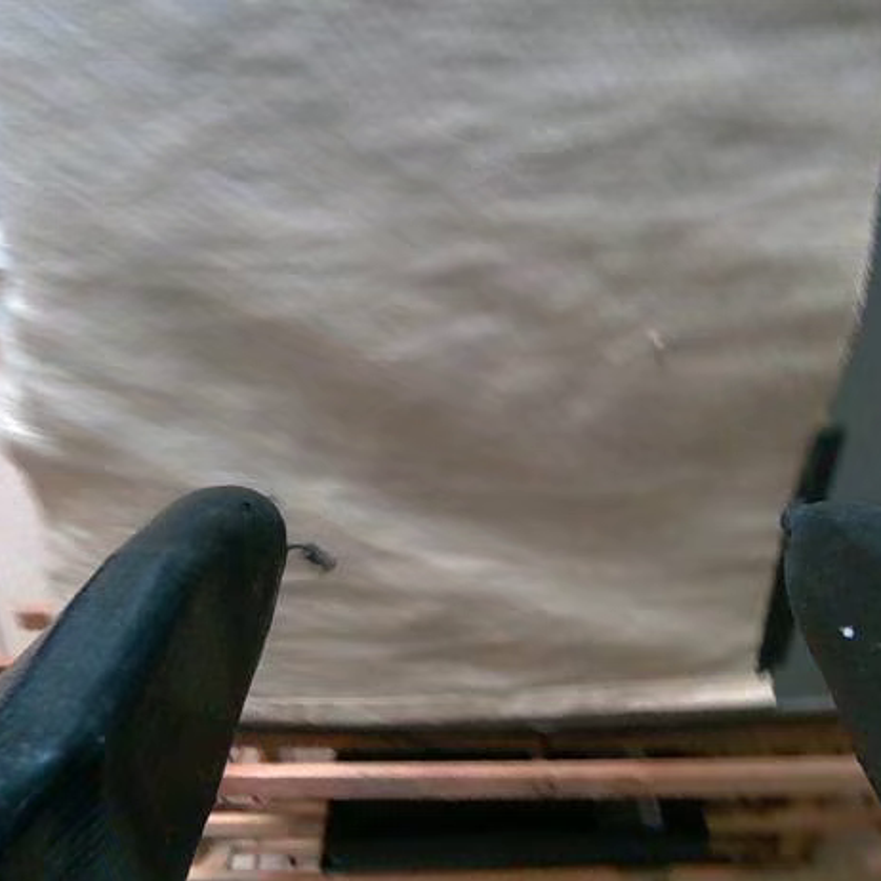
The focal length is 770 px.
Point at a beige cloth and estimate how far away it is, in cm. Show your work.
Location: (485, 277)
Edge pixels: (4, 362), (836, 362)
Apparent span = 836 - 4 = 832 px
Real span ≈ 32.7 cm
Depth = focal length × real span / apparent span = 770 × 32.7 / 832 = 30.3 cm
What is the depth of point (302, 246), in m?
0.278
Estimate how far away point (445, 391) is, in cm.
29.4
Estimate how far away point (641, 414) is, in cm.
29.5
